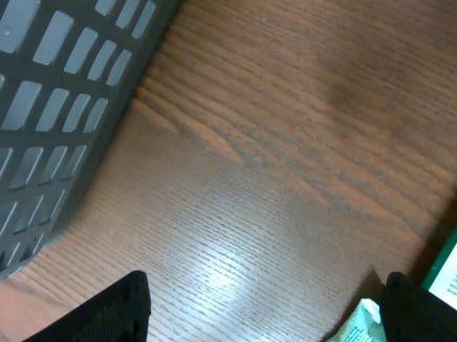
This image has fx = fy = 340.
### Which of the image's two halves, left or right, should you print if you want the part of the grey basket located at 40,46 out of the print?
right

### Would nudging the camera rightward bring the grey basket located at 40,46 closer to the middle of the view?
no

